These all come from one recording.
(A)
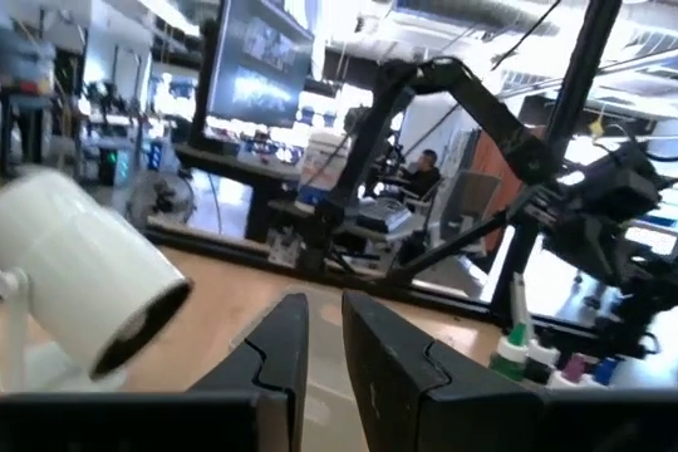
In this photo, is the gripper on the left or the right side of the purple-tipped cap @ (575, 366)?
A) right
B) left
B)
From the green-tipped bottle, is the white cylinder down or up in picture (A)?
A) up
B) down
A)
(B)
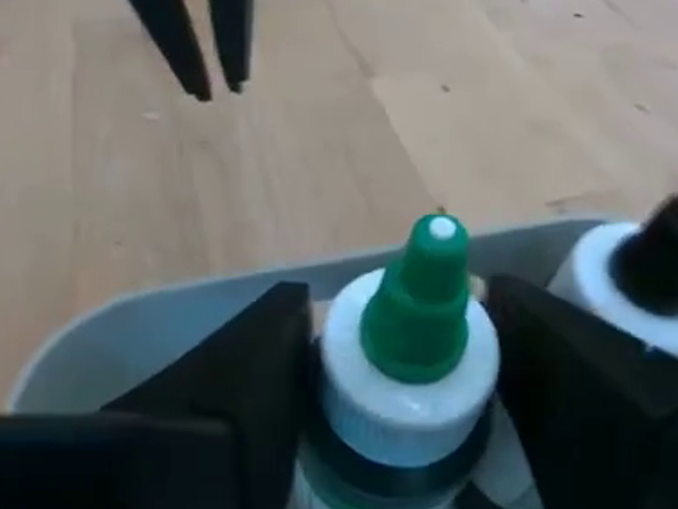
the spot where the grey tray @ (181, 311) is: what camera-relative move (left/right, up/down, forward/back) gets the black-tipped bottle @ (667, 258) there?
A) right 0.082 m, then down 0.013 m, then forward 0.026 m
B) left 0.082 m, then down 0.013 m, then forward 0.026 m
B)
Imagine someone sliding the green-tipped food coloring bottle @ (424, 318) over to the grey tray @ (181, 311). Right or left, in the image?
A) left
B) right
A)
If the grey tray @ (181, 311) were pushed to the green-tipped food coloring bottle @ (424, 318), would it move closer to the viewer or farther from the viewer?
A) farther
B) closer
B)
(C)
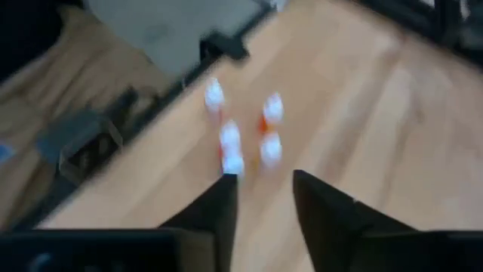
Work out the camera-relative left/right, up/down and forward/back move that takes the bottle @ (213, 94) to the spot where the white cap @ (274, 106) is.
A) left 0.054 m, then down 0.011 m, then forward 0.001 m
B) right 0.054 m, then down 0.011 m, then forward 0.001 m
B)
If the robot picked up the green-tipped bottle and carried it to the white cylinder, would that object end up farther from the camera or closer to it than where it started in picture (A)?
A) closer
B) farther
A)
